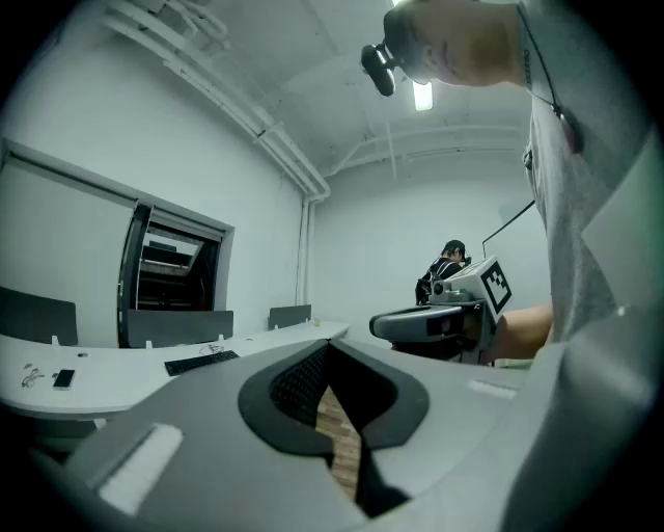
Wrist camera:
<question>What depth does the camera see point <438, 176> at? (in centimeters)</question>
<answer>195</answer>
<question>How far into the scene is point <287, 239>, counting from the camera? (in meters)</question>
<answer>2.14</answer>
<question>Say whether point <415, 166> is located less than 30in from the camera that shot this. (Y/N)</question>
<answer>N</answer>
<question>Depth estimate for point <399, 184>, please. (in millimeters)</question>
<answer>2189</answer>
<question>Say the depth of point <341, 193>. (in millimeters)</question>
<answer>2571</answer>
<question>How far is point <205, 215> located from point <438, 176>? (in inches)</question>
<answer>119</answer>
